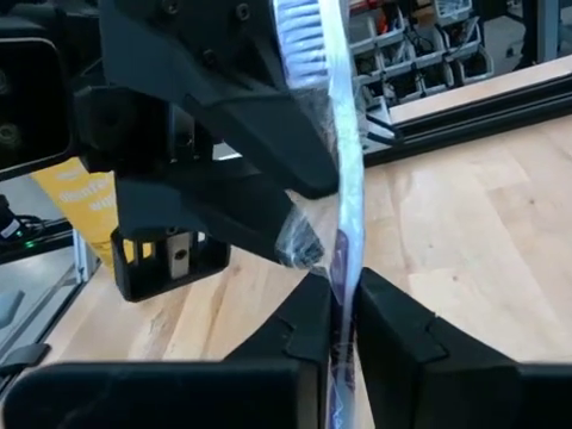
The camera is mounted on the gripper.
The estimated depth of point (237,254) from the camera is 45.9 cm.
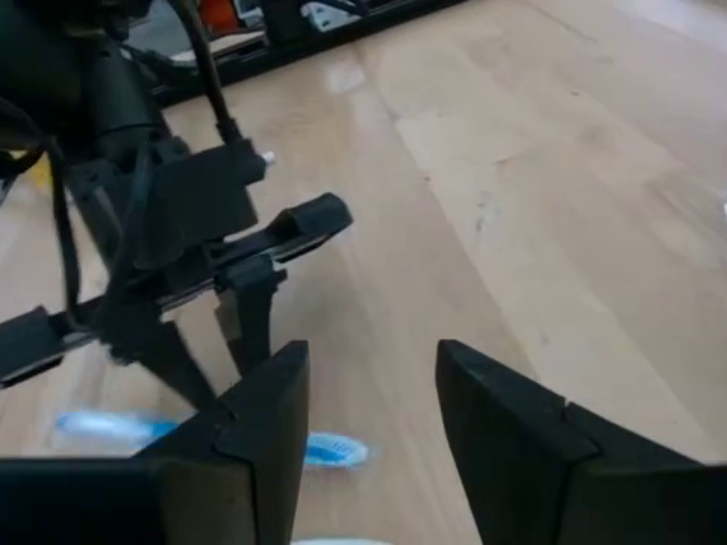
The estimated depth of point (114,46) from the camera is 21.7 cm.
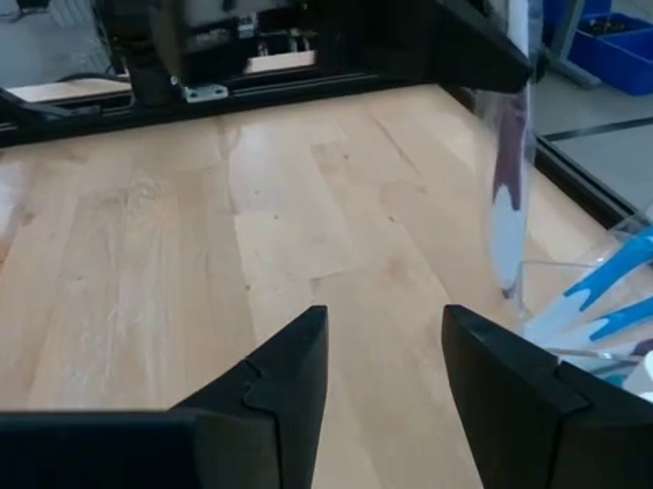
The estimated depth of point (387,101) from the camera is 56.1 cm.
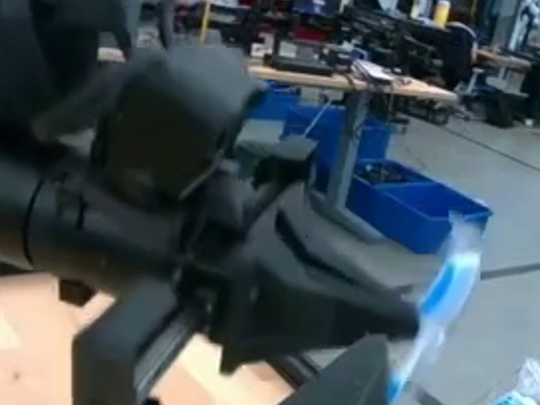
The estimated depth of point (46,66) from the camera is 26.3 cm.
